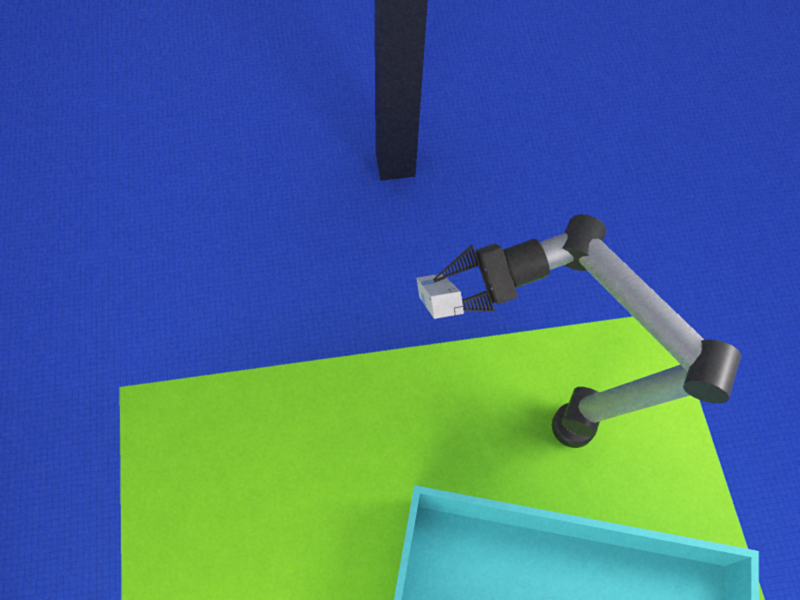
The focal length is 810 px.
i need the depth for the box at (440, 296)
Report lengths in meters. Reply in plain English. The range from the camera to the box at (440, 296) is 1.25 m.
How far away does the surface at (673, 392) sit from the point where this was shot (meters)? Reply in plain English. Seen from the camera, the surface at (673, 392) lies at a depth of 1.24 m.
need distance the surface at (209, 120) to the box at (440, 296)
Report lengths in meters. Reply in plain English. distance from the surface at (209, 120) to the box at (440, 296) is roughly 1.76 m
From the camera's point of view, is the surface at (209, 120) more than 5 m away? (yes/no) No.
